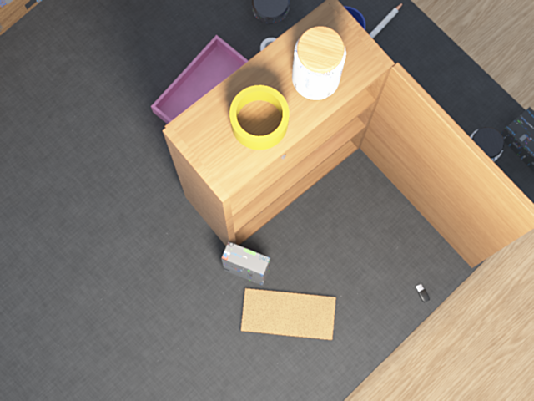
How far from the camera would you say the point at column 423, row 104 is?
164cm
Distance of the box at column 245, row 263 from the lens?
192cm
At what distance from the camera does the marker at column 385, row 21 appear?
220cm
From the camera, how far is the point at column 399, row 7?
221cm
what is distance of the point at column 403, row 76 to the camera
163cm
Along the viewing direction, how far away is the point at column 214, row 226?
201cm
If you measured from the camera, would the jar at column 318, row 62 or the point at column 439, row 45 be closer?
the jar at column 318, row 62
